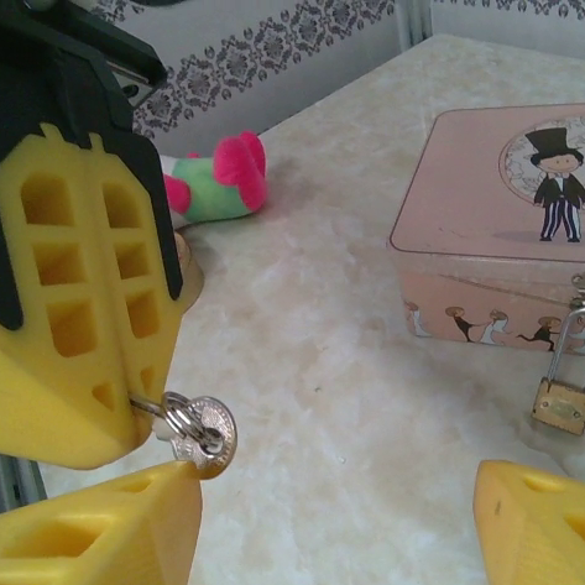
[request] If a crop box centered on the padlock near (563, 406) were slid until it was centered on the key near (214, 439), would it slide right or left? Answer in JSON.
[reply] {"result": "left"}
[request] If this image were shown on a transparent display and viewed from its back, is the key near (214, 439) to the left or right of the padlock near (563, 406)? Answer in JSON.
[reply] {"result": "right"}
